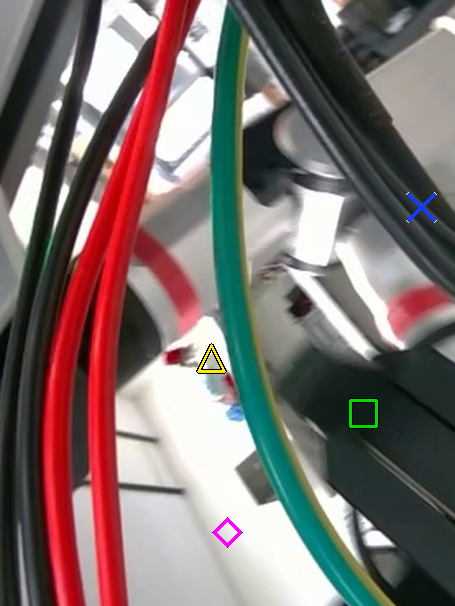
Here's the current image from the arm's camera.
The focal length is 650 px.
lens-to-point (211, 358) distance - 3.07 meters.
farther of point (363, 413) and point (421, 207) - Point (363, 413).
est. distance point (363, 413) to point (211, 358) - 2.83 meters.
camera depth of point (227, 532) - 3.20 meters.
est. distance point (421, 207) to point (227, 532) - 3.31 meters.
